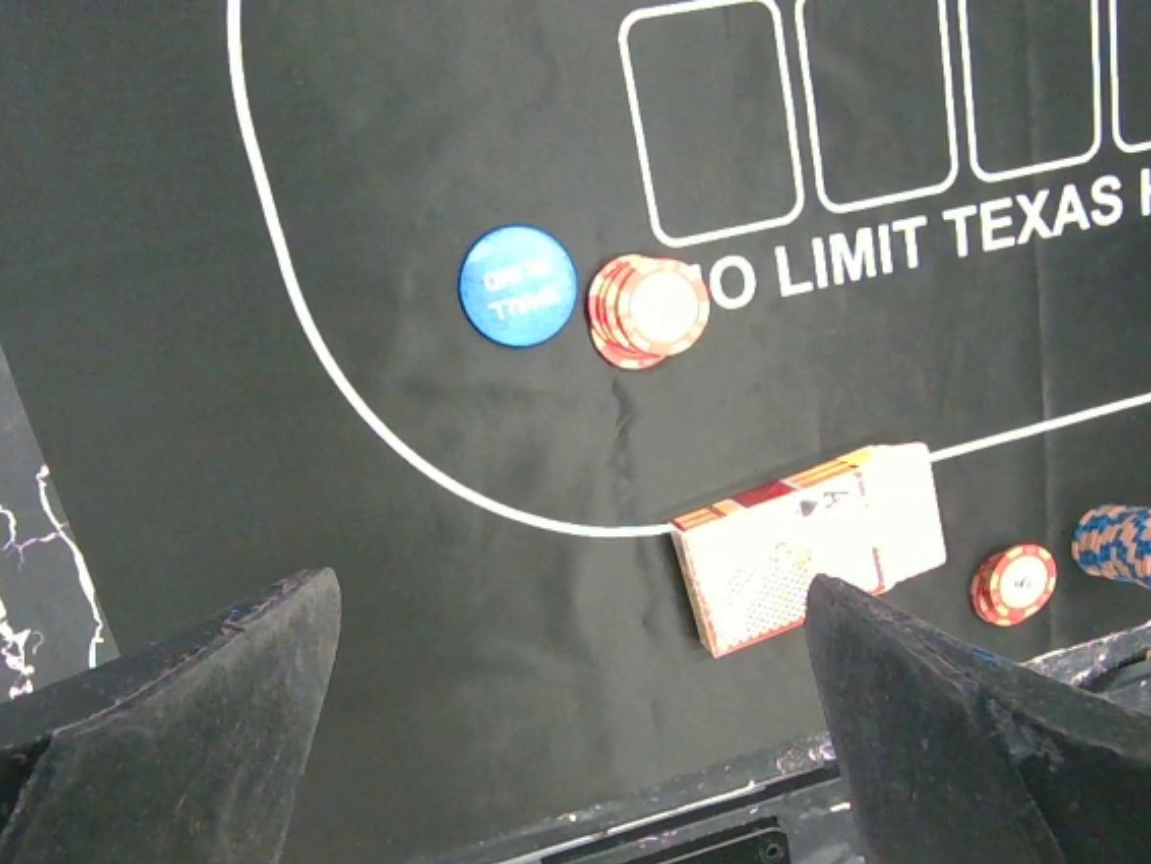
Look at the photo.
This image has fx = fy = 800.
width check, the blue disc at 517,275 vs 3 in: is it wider nope
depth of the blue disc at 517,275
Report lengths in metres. 0.329
